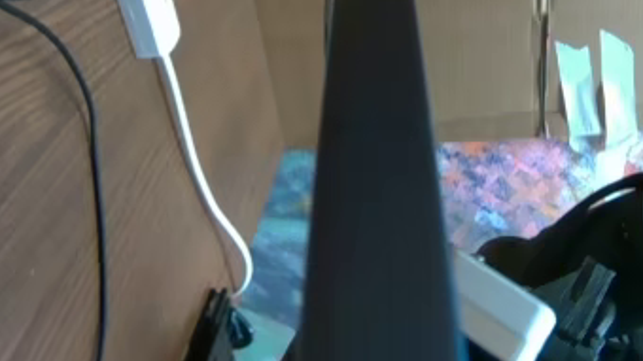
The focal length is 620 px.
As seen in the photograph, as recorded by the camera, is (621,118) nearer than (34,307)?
No

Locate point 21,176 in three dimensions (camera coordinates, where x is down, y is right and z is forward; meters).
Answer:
(-0.004, -0.192, 0.416)

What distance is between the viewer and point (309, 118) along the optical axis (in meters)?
1.026

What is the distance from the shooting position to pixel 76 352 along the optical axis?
0.471 metres

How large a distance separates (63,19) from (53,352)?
235 millimetres

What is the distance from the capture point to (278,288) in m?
1.149

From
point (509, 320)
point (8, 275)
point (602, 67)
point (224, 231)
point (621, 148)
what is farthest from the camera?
point (621, 148)

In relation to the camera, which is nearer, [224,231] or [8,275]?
[8,275]

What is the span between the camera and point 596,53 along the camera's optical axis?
901mm

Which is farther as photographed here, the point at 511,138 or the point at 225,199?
the point at 511,138

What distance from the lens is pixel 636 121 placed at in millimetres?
953

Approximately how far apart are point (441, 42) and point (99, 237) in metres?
0.609

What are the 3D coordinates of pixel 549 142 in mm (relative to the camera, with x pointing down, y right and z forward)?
(-64, 387, 1012)

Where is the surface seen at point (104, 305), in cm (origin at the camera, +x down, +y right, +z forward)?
(9.6, -16.7, 51.0)

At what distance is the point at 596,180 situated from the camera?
1.038 metres

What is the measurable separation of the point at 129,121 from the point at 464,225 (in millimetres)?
739

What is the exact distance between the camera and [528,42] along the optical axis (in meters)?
0.906

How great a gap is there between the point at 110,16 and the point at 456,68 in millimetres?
574

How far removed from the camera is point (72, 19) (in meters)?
0.473

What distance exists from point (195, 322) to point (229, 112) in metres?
0.265

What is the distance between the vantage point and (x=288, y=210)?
3.623 ft

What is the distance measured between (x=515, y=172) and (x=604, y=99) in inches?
7.82

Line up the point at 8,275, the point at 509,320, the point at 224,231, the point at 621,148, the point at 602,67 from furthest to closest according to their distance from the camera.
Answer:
the point at 621,148 > the point at 602,67 > the point at 224,231 > the point at 8,275 > the point at 509,320
